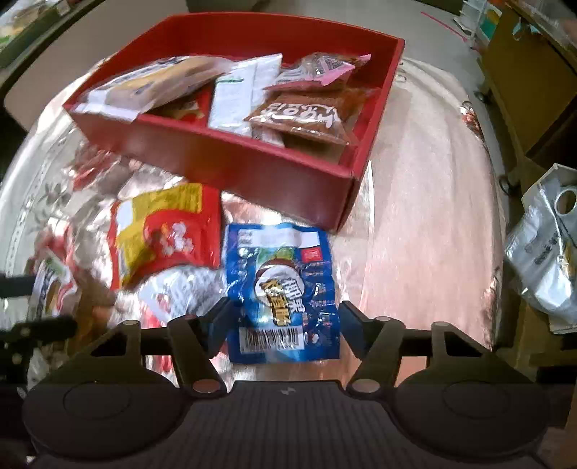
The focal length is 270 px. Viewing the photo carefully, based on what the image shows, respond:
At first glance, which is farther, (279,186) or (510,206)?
(510,206)

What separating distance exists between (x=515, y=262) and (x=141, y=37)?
606 millimetres

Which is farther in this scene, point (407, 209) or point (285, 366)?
point (407, 209)

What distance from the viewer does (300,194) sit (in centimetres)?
15.3

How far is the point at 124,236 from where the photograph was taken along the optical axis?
6.67 inches

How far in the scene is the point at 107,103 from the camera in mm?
152

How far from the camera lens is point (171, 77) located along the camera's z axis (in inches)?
6.78

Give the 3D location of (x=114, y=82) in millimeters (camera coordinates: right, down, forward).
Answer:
(-155, -143, 169)

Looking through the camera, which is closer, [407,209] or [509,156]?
[407,209]

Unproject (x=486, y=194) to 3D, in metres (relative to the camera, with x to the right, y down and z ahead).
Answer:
(0.182, -0.045, 0.196)

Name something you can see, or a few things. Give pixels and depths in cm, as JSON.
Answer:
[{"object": "blue packet", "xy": [281, 289], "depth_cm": 15.6}, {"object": "red box", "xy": [252, 170], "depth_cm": 15.0}]

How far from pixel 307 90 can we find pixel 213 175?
0.104 m

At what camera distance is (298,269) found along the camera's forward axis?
0.531 ft

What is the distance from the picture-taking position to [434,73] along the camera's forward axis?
0.262 metres

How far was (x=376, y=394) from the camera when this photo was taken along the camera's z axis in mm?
53

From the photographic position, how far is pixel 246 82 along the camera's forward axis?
21.0 cm

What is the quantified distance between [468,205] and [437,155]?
2.13 inches

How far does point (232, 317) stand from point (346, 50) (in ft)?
0.845
